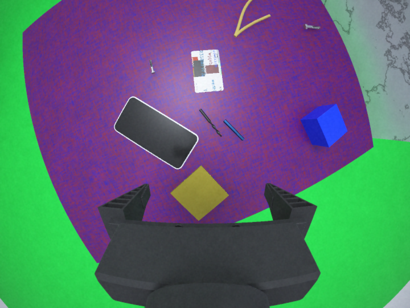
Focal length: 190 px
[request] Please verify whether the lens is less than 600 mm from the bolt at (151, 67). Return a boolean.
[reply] True
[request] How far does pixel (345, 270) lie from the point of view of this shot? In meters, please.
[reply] The camera sees pixel (345, 270) at a depth of 1.242 m.
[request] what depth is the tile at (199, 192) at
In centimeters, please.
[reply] The camera is separated from the tile at (199, 192) by 35.8 cm.
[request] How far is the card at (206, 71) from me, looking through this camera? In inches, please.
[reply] In camera coordinates, the card at (206, 71) has a depth of 13.2 in.
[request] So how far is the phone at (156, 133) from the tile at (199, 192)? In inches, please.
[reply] The estimated distance from the tile at (199, 192) to the phone at (156, 133) is 5.5 in.
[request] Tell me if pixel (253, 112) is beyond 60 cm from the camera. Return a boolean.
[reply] False
